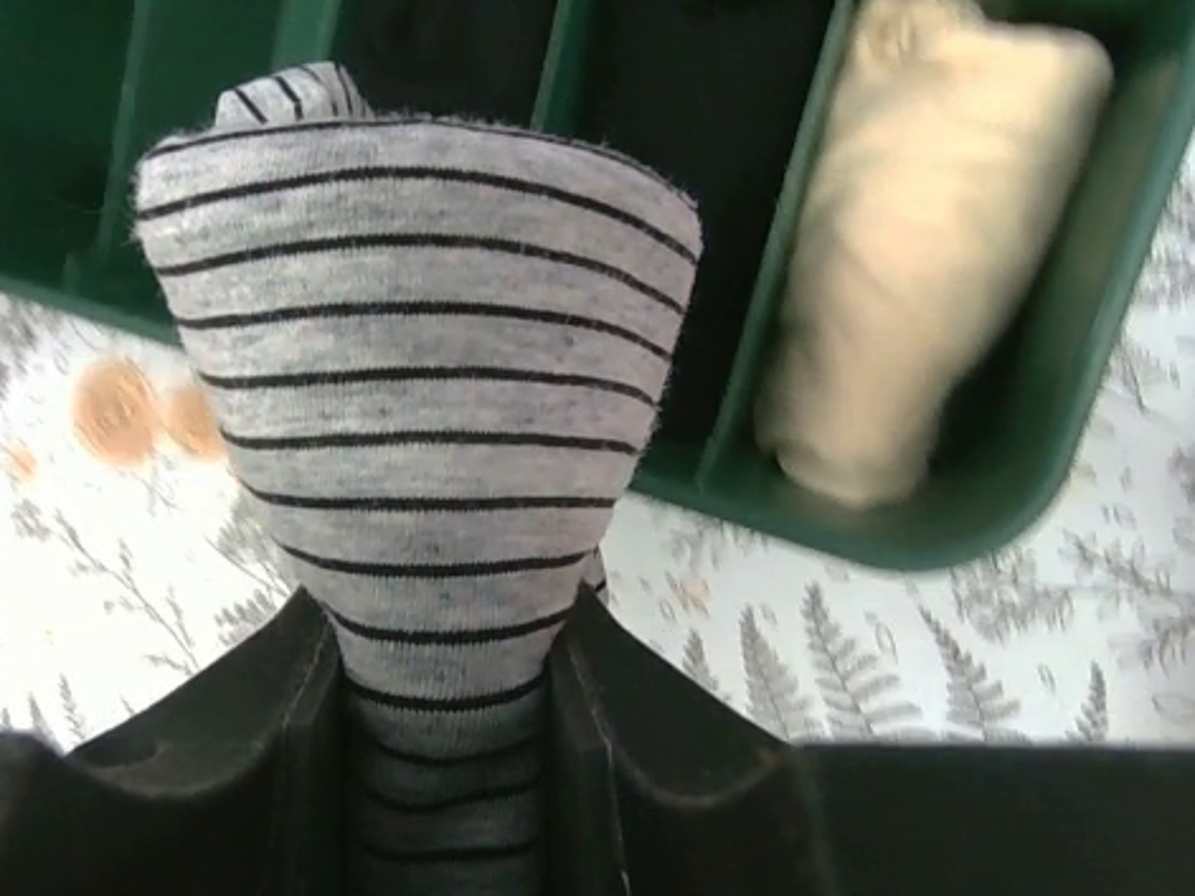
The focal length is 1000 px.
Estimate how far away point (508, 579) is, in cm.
9.7
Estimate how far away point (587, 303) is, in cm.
9.4
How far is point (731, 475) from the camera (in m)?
0.22
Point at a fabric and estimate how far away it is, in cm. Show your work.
Pixel: (962, 115)
Opposite edges: (843, 501), (993, 21)
Span in the image = sqrt((993 - 843)**2 + (501 - 21)**2) = 503 px
Real span ~ 10.5 cm
Depth = focal length * real span / span in the image = 1000 * 10.5 / 503 = 20.9 cm
